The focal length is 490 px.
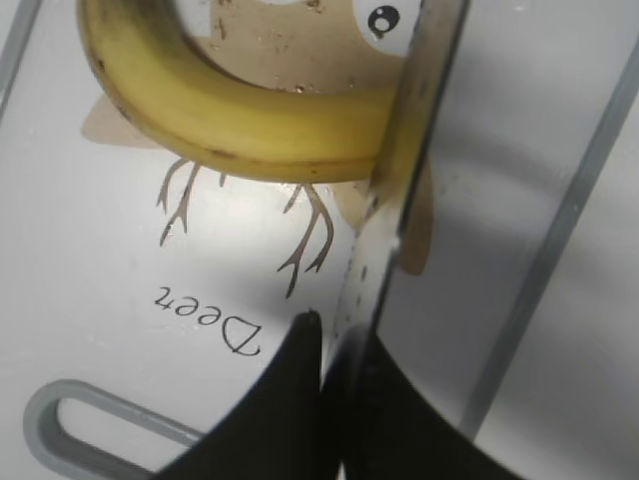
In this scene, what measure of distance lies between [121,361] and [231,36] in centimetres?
13.5

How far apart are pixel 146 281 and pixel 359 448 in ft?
0.48

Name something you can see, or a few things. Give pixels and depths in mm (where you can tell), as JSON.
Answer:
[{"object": "blade", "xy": [411, 150]}, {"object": "banana", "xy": [241, 131], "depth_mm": 155}]

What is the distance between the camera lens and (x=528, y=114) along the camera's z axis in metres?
0.18

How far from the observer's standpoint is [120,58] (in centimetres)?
15.5

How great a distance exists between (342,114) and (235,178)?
0.06 m

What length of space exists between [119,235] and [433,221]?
0.12m

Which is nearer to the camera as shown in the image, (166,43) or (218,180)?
(166,43)

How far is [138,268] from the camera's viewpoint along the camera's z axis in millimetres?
195

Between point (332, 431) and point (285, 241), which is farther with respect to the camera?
point (285, 241)

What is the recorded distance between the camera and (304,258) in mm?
192

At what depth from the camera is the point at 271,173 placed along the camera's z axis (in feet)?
0.53

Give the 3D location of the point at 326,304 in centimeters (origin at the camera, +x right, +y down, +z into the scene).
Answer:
(0.2, 3.1, 19.4)

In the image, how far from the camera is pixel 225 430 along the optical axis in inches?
2.87

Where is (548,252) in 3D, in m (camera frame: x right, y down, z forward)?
(0.087, 0.010, 0.189)

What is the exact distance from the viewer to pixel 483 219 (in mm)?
188

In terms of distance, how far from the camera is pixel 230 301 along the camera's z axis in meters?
0.20

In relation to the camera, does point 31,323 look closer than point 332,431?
No
